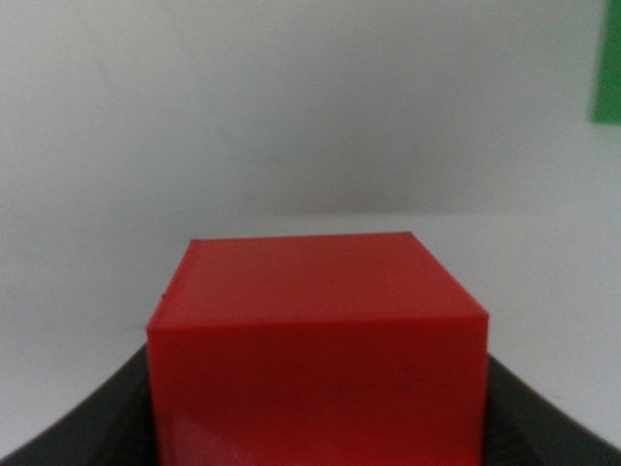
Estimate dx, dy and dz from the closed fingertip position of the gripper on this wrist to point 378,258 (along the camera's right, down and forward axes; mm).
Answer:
(15, -26, 8)

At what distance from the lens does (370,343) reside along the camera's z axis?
0.301 feet

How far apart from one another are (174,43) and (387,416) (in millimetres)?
130

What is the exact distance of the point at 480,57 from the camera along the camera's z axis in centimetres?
18.3

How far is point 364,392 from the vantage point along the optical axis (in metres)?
0.09

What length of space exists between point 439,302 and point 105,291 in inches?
5.05

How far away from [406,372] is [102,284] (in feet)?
0.42

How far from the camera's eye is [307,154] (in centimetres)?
18.5

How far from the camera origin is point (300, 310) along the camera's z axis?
3.76 inches

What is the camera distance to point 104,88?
6.95 inches

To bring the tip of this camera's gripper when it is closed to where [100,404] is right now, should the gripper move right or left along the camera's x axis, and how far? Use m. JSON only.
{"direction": "left", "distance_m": 0.032}

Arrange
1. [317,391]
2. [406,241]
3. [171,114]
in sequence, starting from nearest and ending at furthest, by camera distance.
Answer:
1. [317,391]
2. [406,241]
3. [171,114]

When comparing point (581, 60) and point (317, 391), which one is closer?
point (317, 391)

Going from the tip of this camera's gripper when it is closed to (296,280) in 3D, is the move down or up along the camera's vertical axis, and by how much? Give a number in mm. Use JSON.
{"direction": "up", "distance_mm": 22}

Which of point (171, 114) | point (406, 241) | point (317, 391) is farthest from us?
point (171, 114)

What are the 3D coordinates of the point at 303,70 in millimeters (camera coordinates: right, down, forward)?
(-2, -50, 180)

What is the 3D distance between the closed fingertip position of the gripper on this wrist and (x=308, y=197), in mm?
81

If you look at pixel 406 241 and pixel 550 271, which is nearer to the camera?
pixel 406 241

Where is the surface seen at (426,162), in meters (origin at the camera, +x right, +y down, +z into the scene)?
(0.037, -0.022, 0.188)

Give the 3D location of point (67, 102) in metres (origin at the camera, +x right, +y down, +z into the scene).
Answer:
(-0.074, -0.040, 0.177)

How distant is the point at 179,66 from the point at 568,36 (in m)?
0.12

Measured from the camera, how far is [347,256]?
0.422 ft

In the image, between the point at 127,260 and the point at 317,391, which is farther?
the point at 127,260

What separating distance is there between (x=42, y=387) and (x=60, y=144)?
8.4cm

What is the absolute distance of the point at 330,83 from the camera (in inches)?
7.14

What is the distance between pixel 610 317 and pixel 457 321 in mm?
135

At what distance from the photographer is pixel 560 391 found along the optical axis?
209 millimetres
